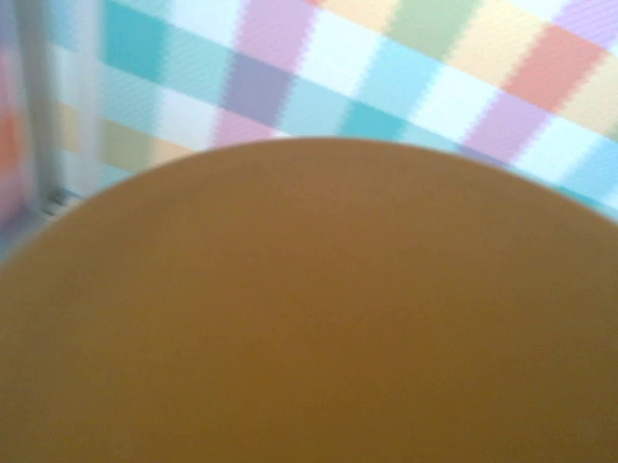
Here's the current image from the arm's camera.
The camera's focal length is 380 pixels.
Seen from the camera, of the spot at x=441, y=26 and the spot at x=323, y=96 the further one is the spot at x=323, y=96.
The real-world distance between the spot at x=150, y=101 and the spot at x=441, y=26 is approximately 0.416 m.
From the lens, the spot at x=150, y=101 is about 0.563 m away.
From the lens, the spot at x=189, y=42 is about 0.504 m away.
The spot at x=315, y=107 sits 0.546 m from the camera.
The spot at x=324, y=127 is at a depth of 0.565 m.
